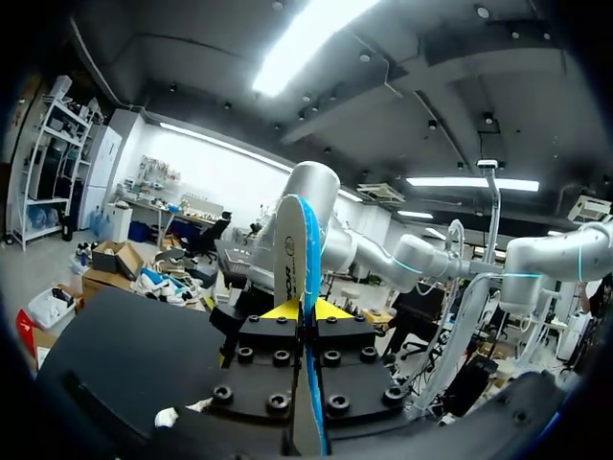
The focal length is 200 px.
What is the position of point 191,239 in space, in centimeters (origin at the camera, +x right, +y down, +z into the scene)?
(-239.4, 29.0, 363.7)

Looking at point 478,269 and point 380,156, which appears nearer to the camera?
point 478,269

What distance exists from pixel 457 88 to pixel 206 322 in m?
3.341

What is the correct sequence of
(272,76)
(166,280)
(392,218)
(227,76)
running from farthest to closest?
(392,218), (227,76), (272,76), (166,280)

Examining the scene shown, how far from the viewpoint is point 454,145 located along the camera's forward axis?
2.847 m

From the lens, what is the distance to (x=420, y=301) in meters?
1.375

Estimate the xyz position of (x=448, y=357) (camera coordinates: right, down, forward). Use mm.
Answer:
(653, 620, 616)

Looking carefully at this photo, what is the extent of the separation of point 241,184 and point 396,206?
182.64 inches

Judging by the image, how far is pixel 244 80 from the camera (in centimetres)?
277.4

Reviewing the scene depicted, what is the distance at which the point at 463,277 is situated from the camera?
2.487ft

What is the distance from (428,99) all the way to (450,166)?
6.809 ft

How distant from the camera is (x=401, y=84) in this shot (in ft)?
5.603

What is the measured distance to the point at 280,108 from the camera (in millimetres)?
3566

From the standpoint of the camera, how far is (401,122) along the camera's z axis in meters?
2.949

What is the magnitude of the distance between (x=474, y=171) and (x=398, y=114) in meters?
2.307

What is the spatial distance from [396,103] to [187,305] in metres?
3.566

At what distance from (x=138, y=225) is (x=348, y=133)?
472.4 centimetres

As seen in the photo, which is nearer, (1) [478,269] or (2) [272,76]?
(1) [478,269]

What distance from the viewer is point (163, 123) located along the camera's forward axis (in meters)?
3.343

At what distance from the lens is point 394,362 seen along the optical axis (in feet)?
5.548

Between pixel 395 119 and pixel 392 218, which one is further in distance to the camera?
pixel 392 218

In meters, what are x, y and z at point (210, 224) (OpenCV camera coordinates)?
(-2.049, -0.004, 3.884)

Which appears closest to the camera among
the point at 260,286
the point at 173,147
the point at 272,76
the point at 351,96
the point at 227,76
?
the point at 260,286
